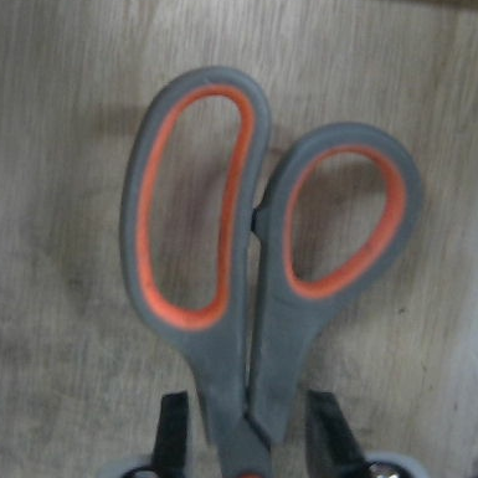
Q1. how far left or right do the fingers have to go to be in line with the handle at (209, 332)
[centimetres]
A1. 1.1 centimetres to the left

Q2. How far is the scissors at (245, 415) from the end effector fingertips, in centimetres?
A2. 0.5 centimetres

